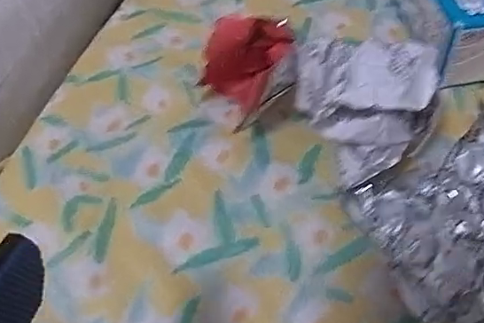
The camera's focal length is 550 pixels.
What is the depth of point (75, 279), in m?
0.192
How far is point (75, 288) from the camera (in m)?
0.189
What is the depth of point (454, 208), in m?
0.213
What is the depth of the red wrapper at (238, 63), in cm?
24.1
